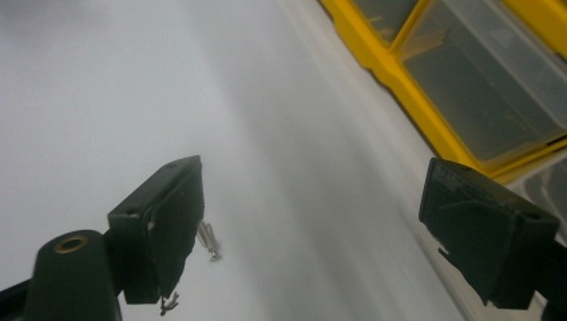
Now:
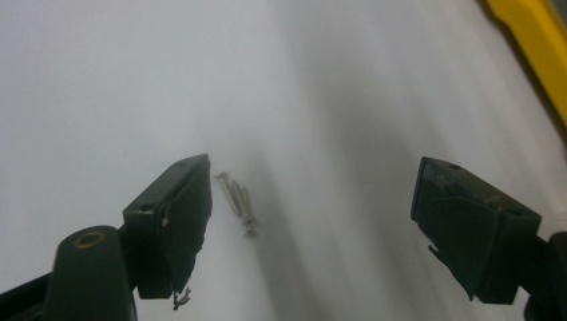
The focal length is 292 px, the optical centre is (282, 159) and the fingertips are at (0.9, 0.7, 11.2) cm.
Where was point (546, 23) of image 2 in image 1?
[409, 87]
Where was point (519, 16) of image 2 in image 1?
[394, 83]
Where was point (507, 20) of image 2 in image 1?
[389, 85]
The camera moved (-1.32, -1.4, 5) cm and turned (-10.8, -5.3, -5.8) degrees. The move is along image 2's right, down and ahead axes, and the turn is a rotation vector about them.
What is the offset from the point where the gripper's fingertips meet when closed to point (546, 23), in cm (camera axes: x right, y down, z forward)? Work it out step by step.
Same point in image 1: (409, 87)
Lens distortion: small
Corrected for the turn = (409, 87) rotated by (10.8, 5.3, 5.8) degrees = (463, 36)
Shift in x = 463 - 546 = -83 px
Pixels from centre = 463 - 282 = 181 px
Depth = (focal length * move right - pixels from centre * move ahead) / shift = (292 * (-1.32) - 181 * 5) / (-83) = (-385.44 - 905) / (-83) = -1290.44 / (-83) = 15.5 cm
Right of the camera = (x - centre x) * depth / focal length = (546 - 282) * 15.5 / 292 = 14.0 cm
Down from the camera = (y - centre y) * depth / focal length = (23 - 159) * 15.5 / 292 = -7.2 cm
Offset = (right, down, depth) - fingertips = (14.0, -7.2, 15.5) - (0.9, 0.7, 11.2) = (13.1, -7.9, 4.3) cm
Between the fingers? no
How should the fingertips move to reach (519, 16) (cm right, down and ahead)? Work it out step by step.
Same point in image 1: (394, 83)
Lens distortion: small
Corrected for the turn = (394, 83) rotated by (10.8, 5.3, 5.8) degrees = (446, 30)
Shift in x = 446 - 519 = -73 px
Pixels from centre = 446 - 282 = 164 px
Depth = (focal length * move right - pixels from centre * move ahead) / shift = (292 * (-1.32) - 164 * 5) / (-73) = (-385.44 - 820) / (-73) = -1205.44 / (-73) = 16.5 cm
Right of the camera = (x - centre x) * depth / focal length = (519 - 282) * 16.5 / 292 = 13.4 cm
Down from the camera = (y - centre y) * depth / focal length = (16 - 159) * 16.5 / 292 = -8.1 cm
Offset = (right, down, depth) - fingertips = (13.4, -8.1, 16.5) - (0.9, 0.7, 11.2) = (12.5, -8.8, 5.3) cm
Between the fingers? no
